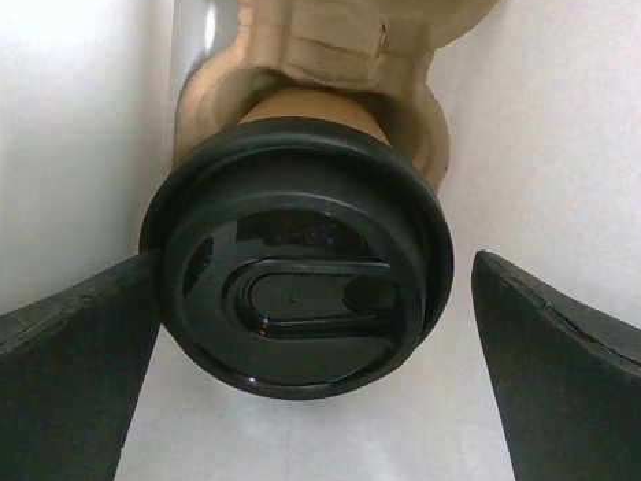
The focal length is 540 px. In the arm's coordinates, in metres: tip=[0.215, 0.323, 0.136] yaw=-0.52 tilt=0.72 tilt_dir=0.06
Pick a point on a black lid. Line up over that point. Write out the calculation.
Black lid: pixel (302, 235)
Going straight down, the gripper lands at: (291, 242)
Gap right in the image ≈ 0.003 m
Gap up in the image ≈ 0.001 m
Image right, in the arm's axes = (cos(yaw), sin(yaw)) = (cos(-0.52), sin(-0.52)) = (0.868, -0.497)
Image up, in the arm's axes = (-sin(yaw), cos(yaw)) = (0.497, 0.868)
Move = gap right × image right + gap up × image up = 0.003 × (0.868, -0.497) + 0.001 × (0.497, 0.868) = (0.003, -0.001) m
New position = tip + move = (0.215, 0.323) + (0.003, -0.001) = (0.218, 0.322) m
Length of the move = √(0.003² + (-0.001)²) = 0.003 m
Lined up to begin with (within 0.02 m)? 0.003 < 0.02, so yes
